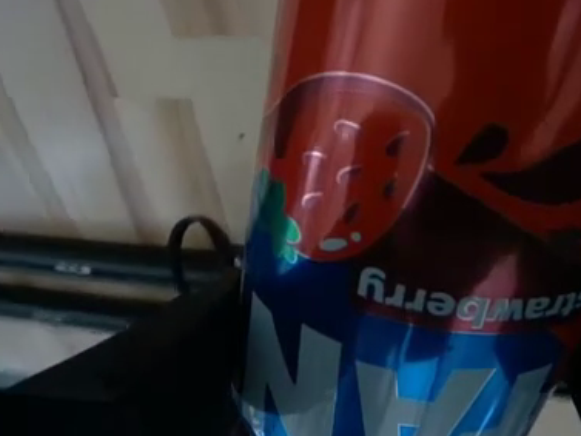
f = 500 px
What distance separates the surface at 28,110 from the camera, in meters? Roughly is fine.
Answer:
About 0.29 m.
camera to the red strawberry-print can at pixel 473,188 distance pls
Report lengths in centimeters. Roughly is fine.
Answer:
It's about 6 cm away.
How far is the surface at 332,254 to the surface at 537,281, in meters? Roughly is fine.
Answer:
About 0.03 m, straight-line.
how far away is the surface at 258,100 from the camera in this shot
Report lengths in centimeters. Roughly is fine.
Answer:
I'd say 24 cm.
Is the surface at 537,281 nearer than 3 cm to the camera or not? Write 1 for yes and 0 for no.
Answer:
0
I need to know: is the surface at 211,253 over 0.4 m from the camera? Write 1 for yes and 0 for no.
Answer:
0
